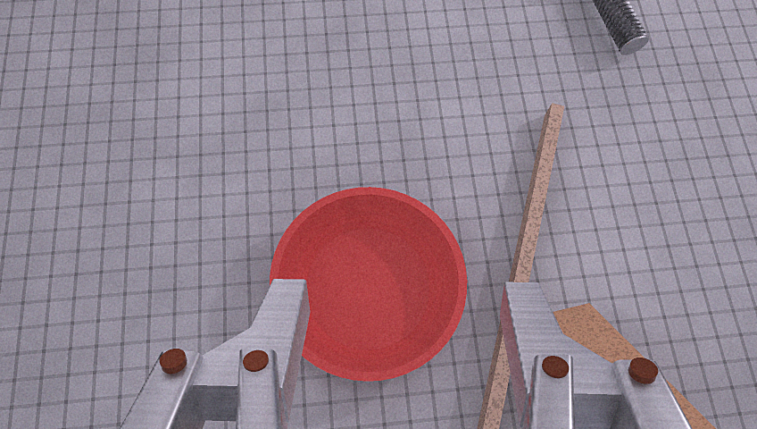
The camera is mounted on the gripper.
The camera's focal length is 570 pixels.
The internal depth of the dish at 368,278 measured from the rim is 21 mm.
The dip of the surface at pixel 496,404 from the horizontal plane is 0°.
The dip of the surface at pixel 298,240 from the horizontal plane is 60°.
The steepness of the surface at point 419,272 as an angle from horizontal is 0°.
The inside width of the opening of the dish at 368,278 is 99 mm.
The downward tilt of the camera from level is 70°.
